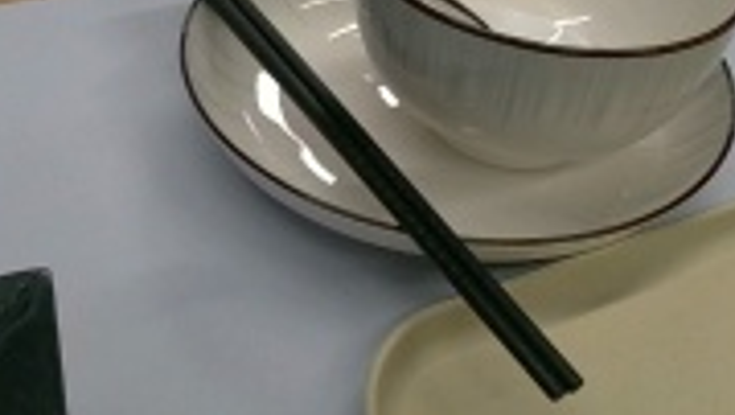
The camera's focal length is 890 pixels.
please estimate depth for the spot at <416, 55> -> approx. 24.5 centimetres
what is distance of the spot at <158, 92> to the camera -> approx. 31.7 centimetres
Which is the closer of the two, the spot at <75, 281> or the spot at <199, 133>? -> the spot at <75, 281>
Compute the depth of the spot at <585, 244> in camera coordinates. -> approx. 24.3 centimetres
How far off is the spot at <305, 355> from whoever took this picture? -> approx. 23.8 centimetres
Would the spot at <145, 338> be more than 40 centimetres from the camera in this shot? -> no
